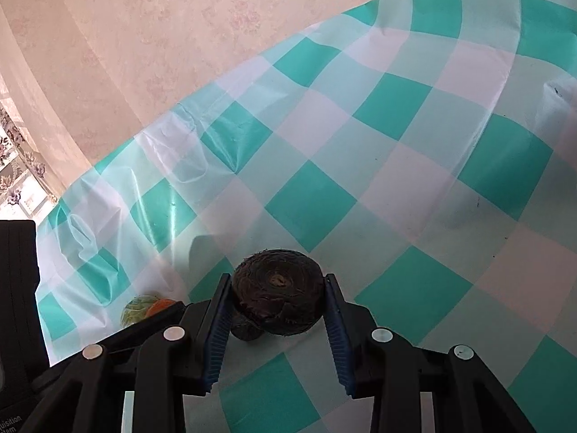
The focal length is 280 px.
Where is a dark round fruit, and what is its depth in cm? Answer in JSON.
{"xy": [277, 285], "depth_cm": 10.8}
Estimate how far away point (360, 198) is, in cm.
20.8
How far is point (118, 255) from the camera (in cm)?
26.9
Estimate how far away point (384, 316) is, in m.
0.15
